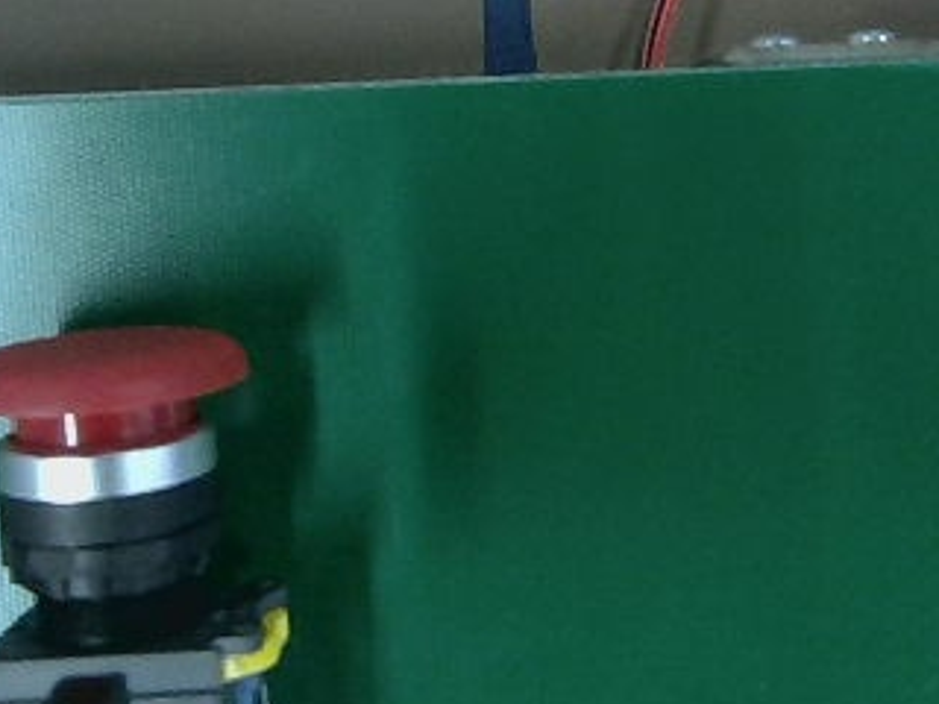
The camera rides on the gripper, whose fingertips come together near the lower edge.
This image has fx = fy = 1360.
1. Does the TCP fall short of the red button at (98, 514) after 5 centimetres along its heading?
no
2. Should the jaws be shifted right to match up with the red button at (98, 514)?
no
